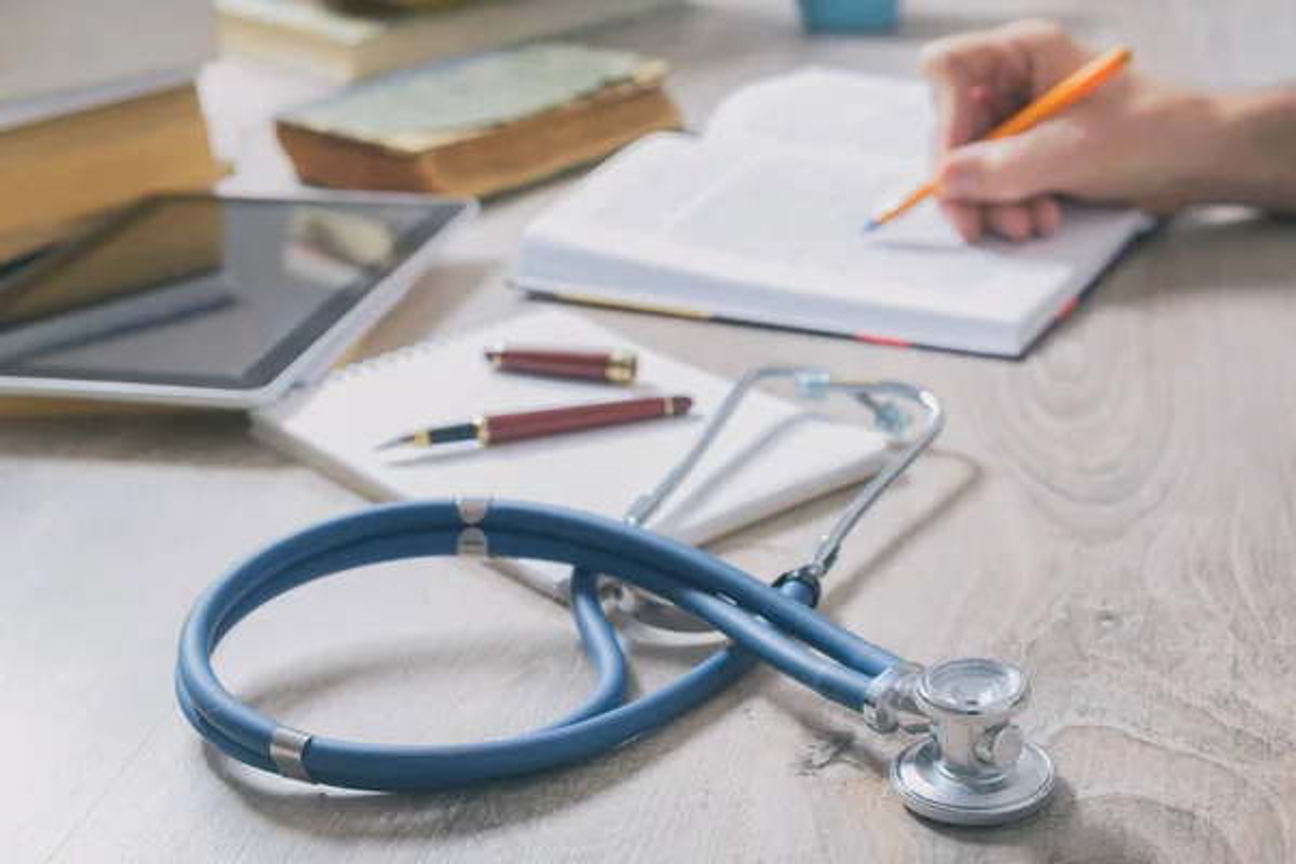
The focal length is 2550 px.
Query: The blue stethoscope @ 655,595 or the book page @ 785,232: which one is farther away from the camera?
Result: The book page.
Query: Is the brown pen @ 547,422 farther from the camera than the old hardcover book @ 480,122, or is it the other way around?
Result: The old hardcover book.
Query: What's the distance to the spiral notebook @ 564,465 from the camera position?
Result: 90.0 centimeters.
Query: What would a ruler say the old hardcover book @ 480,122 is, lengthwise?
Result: 18.4 centimeters.
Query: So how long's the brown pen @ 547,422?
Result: 11.4 centimeters.
